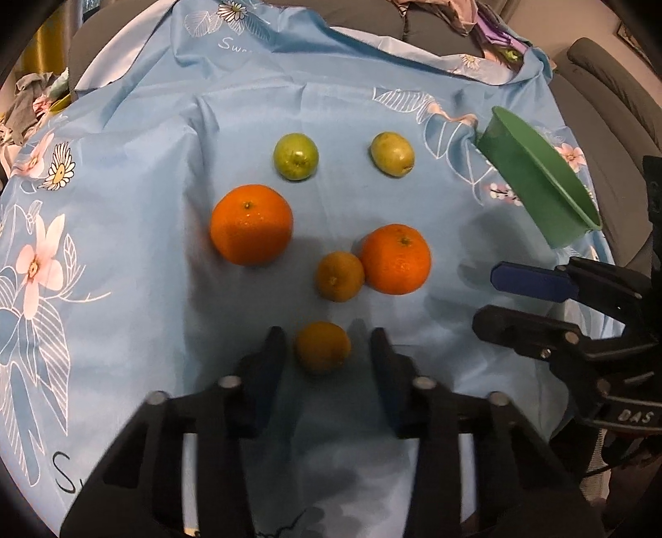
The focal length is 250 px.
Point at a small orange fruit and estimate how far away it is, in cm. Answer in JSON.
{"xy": [341, 275], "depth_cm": 13.0}
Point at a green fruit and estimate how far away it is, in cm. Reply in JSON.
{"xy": [295, 152], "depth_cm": 16.0}
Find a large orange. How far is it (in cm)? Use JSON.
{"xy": [251, 223], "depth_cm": 11.6}
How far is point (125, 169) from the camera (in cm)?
14.1
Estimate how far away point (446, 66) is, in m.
0.42
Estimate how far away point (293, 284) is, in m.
0.14
